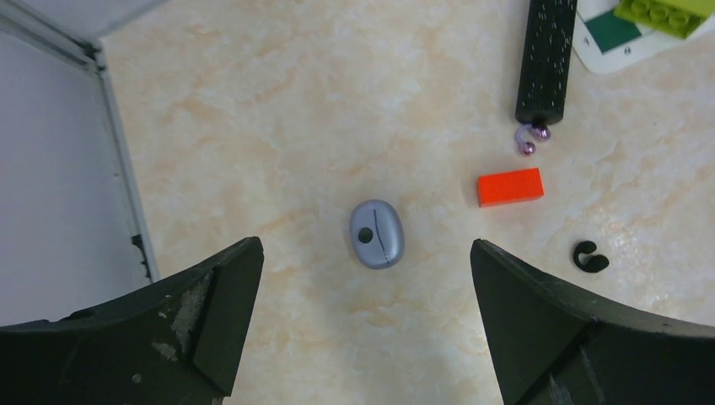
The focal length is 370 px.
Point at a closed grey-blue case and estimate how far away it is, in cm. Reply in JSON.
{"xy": [376, 234], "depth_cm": 32.2}
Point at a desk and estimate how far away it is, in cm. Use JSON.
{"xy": [277, 110], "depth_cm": 39.6}
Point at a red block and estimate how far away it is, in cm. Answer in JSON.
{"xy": [509, 186], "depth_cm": 30.7}
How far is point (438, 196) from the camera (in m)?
0.344
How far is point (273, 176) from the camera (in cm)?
38.4
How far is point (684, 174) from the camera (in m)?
0.303
